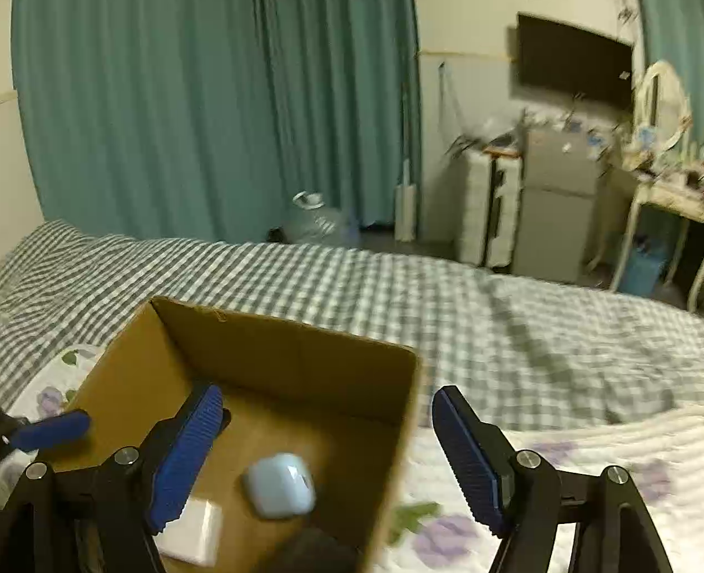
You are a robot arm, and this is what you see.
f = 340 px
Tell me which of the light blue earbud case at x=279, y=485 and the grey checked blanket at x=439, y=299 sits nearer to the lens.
light blue earbud case
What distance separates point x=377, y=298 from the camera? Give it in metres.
0.392
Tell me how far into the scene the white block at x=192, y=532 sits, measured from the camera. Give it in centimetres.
18.0
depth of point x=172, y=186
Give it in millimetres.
1277
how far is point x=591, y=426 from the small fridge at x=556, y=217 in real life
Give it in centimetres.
158.7
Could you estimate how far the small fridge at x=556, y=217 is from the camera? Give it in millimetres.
1498
